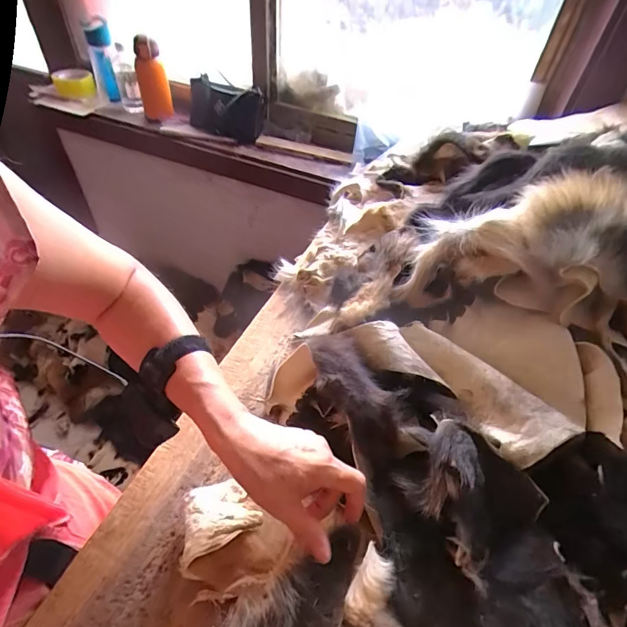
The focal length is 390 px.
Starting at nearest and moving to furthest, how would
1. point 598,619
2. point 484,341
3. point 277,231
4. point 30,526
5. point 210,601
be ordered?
point 30,526, point 598,619, point 210,601, point 484,341, point 277,231

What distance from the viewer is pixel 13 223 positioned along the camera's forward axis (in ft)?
0.69

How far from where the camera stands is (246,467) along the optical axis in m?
0.32

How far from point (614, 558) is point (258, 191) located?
945 mm

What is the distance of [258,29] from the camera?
0.93 meters

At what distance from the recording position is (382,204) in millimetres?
587

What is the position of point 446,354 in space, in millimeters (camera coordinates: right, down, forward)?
(146, 45, 429)

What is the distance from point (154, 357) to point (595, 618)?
407 millimetres

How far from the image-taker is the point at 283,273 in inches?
24.05

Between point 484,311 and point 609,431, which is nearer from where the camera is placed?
point 609,431

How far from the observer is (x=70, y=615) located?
12.96 inches

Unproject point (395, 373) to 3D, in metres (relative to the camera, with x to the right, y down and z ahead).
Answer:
(0.088, 0.065, 0.421)

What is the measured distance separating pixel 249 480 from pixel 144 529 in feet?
0.47

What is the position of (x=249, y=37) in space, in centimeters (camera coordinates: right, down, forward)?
(-15.7, -67.5, 95.9)

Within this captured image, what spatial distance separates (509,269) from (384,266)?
0.459 ft

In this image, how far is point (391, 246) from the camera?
19.82 inches

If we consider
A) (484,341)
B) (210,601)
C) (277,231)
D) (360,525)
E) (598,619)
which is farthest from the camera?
(277,231)

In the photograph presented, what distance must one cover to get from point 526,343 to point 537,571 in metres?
0.20

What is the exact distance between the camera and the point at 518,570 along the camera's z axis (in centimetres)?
31.4

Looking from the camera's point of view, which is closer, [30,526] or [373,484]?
[30,526]

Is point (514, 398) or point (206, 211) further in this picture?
point (206, 211)

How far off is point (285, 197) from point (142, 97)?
48.2 centimetres

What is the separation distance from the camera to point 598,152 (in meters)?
0.42
